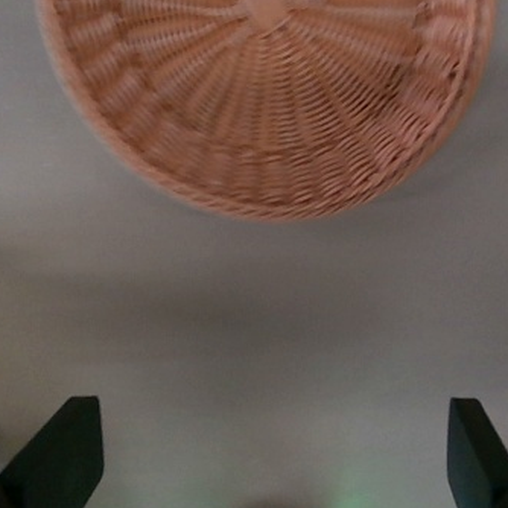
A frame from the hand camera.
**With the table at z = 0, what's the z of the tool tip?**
roughly 31.7cm

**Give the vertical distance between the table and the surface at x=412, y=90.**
roughly 2.7cm

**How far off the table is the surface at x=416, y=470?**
roughly 0.0cm

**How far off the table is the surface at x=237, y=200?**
roughly 4.8cm

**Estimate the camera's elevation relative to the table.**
roughly 44.2cm

